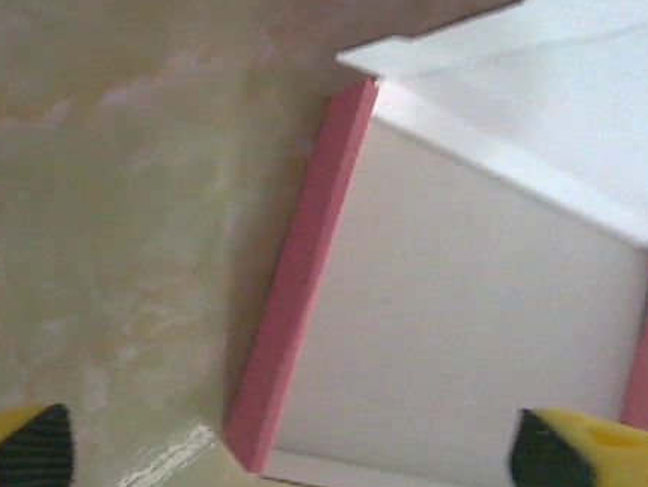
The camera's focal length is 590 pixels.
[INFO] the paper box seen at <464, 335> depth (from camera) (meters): 0.254
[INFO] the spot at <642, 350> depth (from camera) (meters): 0.305
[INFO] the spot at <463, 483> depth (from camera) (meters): 0.258
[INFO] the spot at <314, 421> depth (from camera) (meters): 0.221
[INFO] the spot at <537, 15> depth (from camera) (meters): 0.118
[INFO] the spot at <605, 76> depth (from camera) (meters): 0.142
